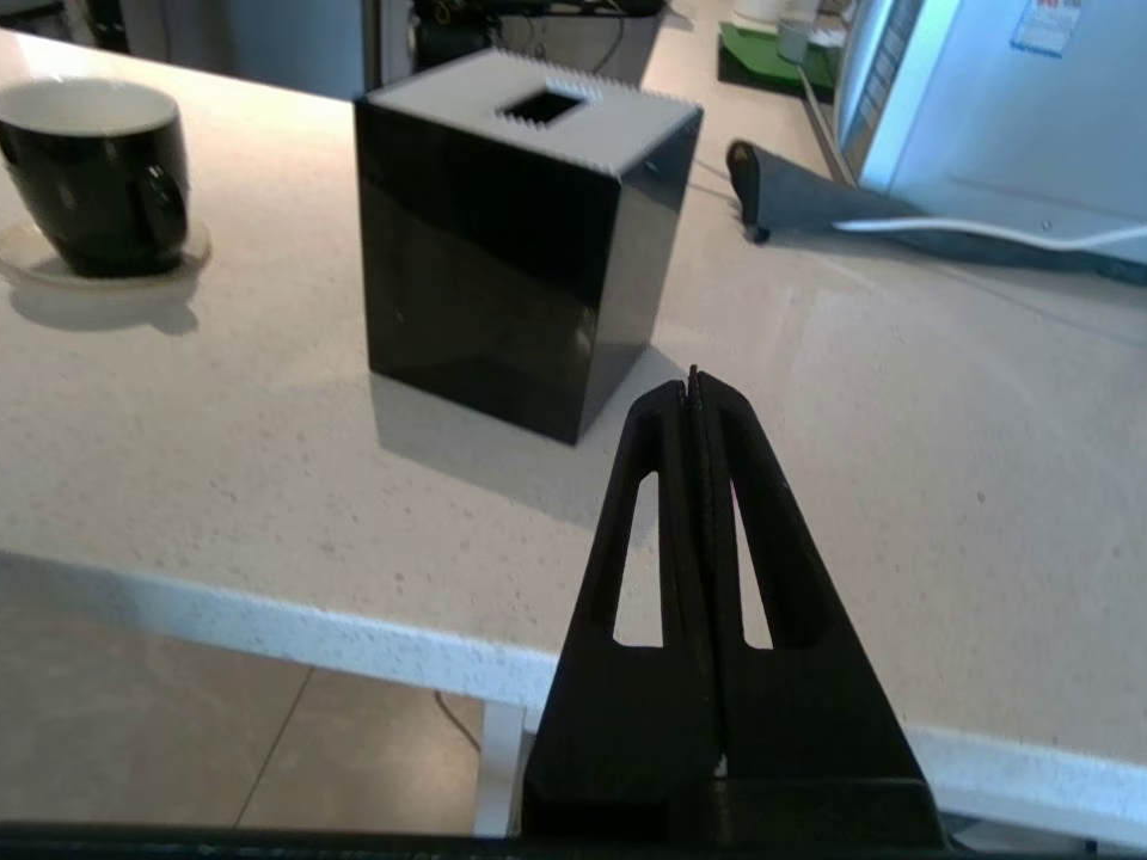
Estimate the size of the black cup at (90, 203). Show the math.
True size ≈ 11.6 cm
Endpoints: (79, 78), (97, 277)
Size in pixels = sqrt((97 - 79)^2 + (277 - 78)^2) = 200 px
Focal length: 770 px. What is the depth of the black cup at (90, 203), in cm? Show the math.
Depth = focal length * true size / size in pixels = 770 * 11.6 / 200 = 44.7 cm
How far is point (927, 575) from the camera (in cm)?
38.7
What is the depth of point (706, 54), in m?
1.081
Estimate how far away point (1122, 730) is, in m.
0.339
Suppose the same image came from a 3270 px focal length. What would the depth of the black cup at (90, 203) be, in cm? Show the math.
Depth = focal length * true size / size in pixels = 3270 * 11.6 / 200 = 189.7 cm
